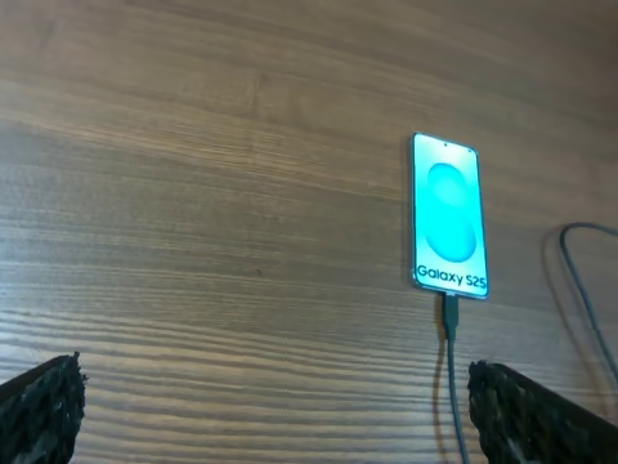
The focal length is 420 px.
Question: So how far away from us is pixel (72, 85) in this picture? No need to be exact.
Answer: About 299mm.

Question: Estimate depth: pixel (177, 315). No need to be exact.
Answer: Somewhere near 267mm.

Question: What's the camera depth reading for pixel (18, 423)? No need to be exact.
Answer: That's 70mm.

Question: How far away does pixel (267, 315) sit from the point where this was shot? No need to be exact.
Answer: 288mm.

Question: Which one is less deep in the scene, pixel (28, 266) or pixel (582, 262)?
Answer: Pixel (28, 266).

Question: How far back from the lens is pixel (196, 120)? No need to be exact.
Answer: It's 324mm away.

